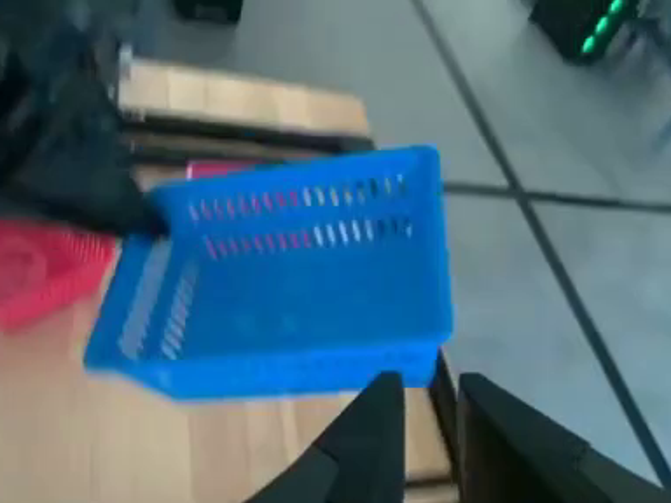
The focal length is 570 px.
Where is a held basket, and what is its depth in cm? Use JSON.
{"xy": [289, 283], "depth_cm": 30.3}
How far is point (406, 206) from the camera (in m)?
0.286
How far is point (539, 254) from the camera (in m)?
2.278
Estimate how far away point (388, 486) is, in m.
0.079
